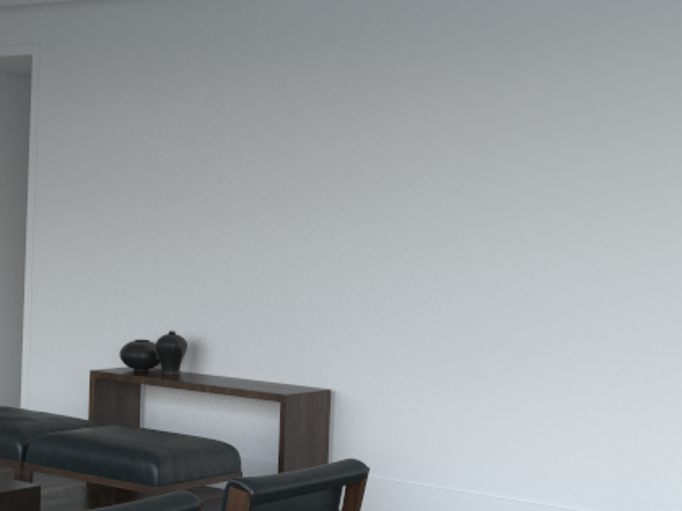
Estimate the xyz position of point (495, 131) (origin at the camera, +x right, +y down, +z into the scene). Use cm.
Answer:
(74, -60, 693)

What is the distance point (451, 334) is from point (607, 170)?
1.13m

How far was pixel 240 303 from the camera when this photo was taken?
7839 millimetres

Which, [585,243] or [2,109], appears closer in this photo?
[585,243]

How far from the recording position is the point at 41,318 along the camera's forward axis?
28.7ft

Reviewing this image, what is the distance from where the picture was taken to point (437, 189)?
7.12 meters

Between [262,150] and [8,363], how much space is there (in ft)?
10.6

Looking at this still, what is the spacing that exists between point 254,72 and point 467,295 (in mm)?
1778

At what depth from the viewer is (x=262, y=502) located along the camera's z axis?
4.33m

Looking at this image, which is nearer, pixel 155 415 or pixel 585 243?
pixel 585 243

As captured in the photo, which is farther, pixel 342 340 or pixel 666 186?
pixel 342 340

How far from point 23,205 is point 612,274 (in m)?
4.91

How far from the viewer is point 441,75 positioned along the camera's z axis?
23.3 ft

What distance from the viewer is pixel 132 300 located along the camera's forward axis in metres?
8.30

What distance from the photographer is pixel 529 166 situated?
6824 millimetres

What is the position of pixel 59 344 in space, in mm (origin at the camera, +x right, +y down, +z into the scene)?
(-1693, 533, 8648)

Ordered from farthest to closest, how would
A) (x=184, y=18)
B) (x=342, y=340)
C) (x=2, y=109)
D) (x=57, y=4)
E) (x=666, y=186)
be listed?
1. (x=2, y=109)
2. (x=57, y=4)
3. (x=184, y=18)
4. (x=342, y=340)
5. (x=666, y=186)

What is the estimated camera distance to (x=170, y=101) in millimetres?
8139

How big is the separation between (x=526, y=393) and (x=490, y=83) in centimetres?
149

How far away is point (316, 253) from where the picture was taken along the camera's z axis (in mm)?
7542

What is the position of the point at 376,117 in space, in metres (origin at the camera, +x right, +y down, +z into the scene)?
(0.18, -0.70, 7.33)

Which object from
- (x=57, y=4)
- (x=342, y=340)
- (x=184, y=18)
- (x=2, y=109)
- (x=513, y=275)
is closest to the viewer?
(x=513, y=275)

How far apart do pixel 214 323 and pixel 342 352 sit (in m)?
0.88
